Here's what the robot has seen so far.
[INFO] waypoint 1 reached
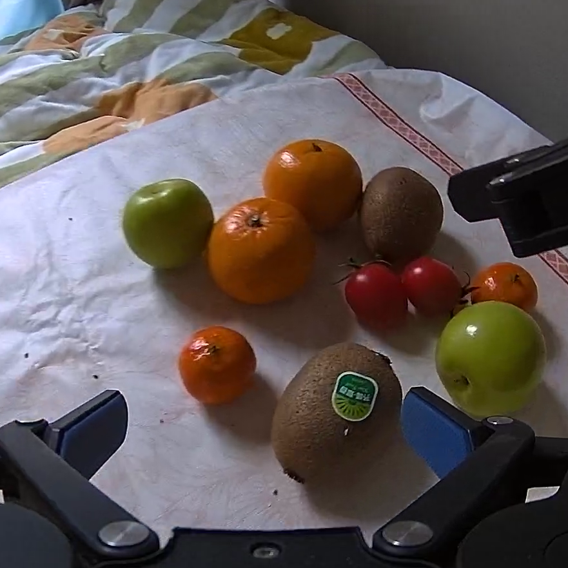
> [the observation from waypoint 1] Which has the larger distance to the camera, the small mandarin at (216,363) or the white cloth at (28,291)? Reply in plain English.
The white cloth.
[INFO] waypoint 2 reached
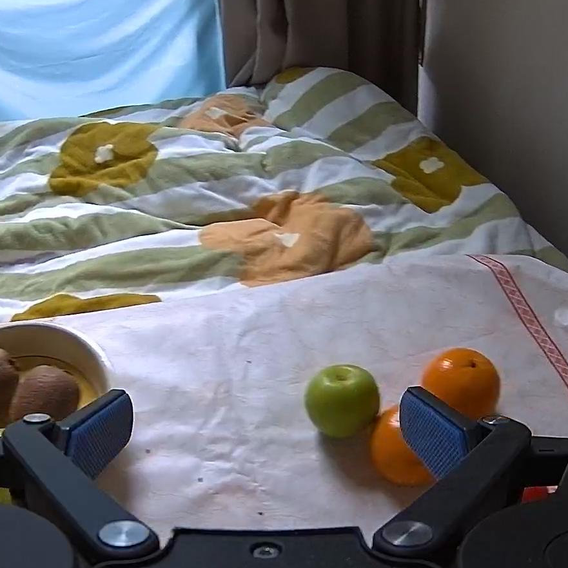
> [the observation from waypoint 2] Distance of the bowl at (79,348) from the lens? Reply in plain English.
Somewhere near 36.7 centimetres.
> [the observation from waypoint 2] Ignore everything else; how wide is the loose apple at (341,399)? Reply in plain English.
Best guess: 5.2 centimetres.
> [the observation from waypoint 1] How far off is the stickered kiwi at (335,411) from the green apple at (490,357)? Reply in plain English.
7.3 centimetres
